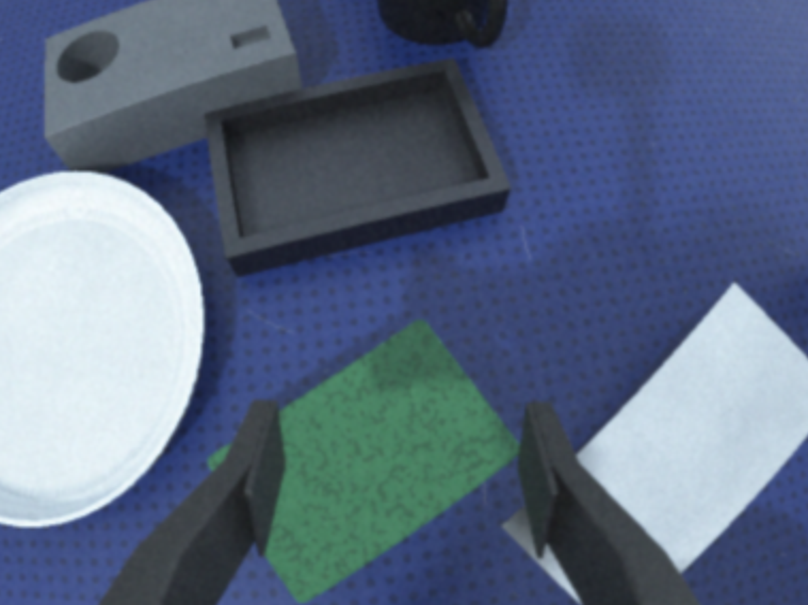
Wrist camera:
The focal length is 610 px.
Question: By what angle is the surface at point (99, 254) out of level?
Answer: roughly 0 deg

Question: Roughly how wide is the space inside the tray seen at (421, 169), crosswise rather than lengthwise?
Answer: roughly 71 millimeters

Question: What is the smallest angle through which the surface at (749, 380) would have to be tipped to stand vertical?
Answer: roughly 71 deg

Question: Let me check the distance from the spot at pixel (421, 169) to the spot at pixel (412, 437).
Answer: roughly 141 millimeters

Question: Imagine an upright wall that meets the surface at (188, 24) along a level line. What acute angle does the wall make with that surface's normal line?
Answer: roughly 0 deg

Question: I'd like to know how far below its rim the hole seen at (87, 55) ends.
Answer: roughly 28 millimeters

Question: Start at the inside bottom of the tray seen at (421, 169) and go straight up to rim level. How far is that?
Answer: roughly 16 millimeters

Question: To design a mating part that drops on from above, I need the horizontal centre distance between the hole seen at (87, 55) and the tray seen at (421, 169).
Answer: roughly 157 millimeters

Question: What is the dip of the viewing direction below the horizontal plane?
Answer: roughly 70 deg

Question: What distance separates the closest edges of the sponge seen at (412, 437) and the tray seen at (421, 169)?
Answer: roughly 55 millimeters

